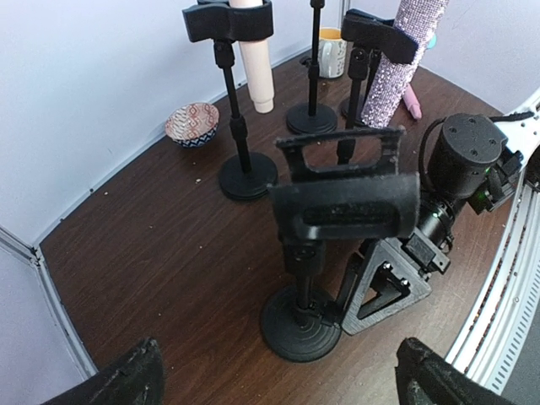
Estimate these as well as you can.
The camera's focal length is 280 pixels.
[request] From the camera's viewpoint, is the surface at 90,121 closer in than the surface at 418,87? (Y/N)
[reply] Y
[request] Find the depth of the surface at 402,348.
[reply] 8.9 cm
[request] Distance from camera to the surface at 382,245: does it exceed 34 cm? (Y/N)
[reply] N
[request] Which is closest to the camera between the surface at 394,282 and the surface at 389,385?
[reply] the surface at 394,282
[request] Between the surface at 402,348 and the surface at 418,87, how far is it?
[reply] 78.8 cm
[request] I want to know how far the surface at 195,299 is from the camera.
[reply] 40.8 cm
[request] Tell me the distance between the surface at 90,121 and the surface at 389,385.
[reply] 70.4 cm
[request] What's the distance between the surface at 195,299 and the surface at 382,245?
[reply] 30.4 cm
